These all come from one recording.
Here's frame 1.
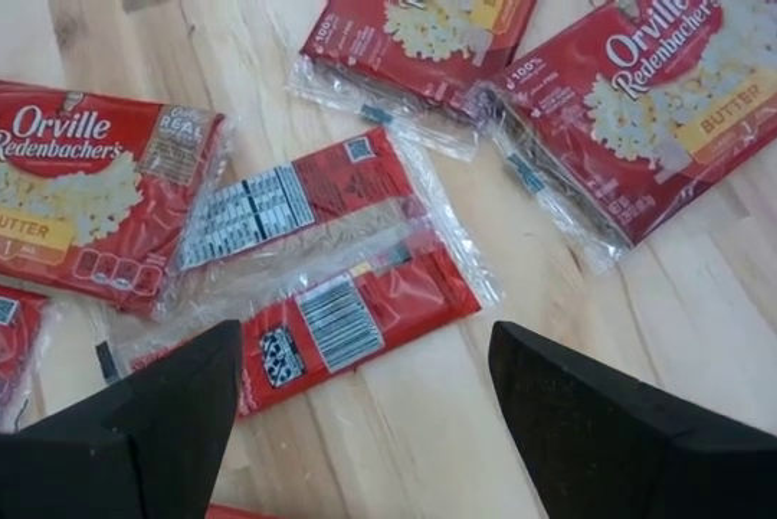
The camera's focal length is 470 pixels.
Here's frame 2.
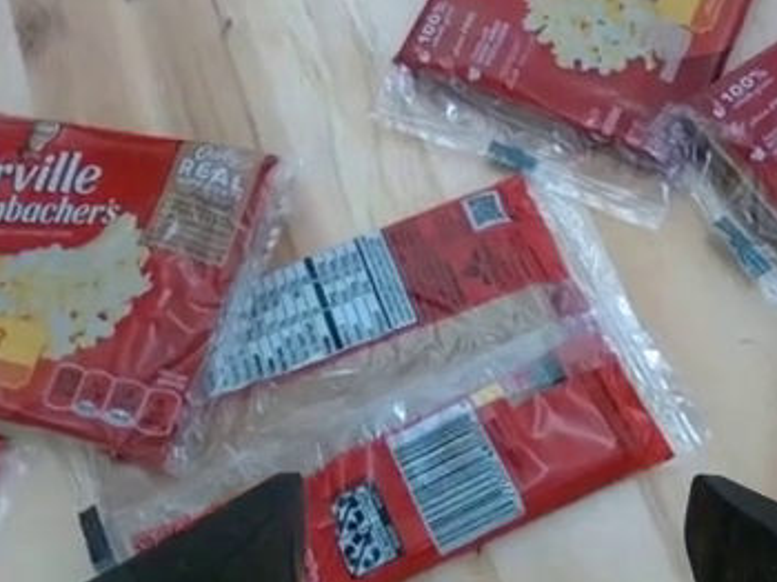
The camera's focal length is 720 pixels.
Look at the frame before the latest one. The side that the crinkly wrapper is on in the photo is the left.
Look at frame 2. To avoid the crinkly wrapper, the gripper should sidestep right.
